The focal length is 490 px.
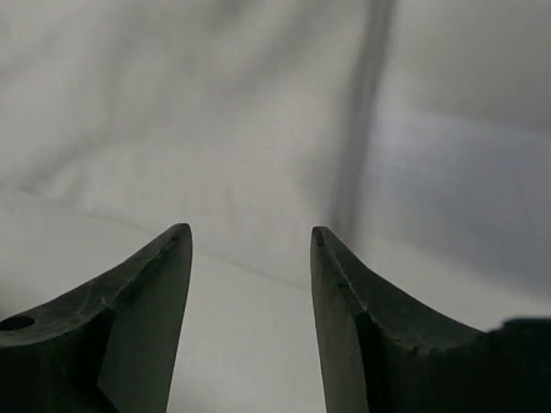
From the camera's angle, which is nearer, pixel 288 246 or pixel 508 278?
pixel 508 278

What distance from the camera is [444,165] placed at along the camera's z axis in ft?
0.603

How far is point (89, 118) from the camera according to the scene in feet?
0.871

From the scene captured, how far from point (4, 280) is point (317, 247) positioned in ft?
1.238

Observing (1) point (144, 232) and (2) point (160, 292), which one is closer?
(2) point (160, 292)

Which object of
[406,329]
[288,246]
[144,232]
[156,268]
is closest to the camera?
[406,329]

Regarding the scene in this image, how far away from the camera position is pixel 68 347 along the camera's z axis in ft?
0.206

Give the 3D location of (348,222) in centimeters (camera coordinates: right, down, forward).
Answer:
(3.2, 0.7, 21.8)

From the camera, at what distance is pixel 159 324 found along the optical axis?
0.113 m

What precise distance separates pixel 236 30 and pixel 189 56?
29 mm

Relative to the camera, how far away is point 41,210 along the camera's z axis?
336mm

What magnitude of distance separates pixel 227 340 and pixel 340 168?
149 mm

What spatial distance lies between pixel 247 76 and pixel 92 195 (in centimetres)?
14.5

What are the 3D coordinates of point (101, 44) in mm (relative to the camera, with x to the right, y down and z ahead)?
(-87, -81, 235)

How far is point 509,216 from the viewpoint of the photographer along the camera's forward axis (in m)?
0.182

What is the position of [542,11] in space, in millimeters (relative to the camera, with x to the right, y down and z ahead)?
(82, -60, 145)

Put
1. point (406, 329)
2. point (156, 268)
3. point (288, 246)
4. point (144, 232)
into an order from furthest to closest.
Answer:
point (144, 232) > point (288, 246) > point (156, 268) > point (406, 329)

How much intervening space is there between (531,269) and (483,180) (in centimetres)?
4.1

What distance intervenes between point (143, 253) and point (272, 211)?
12.1cm

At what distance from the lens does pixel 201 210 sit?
25.7 cm

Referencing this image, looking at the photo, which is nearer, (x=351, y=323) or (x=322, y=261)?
(x=351, y=323)

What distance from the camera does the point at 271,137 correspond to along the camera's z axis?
0.215 m

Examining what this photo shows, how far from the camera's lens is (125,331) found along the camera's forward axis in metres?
0.087
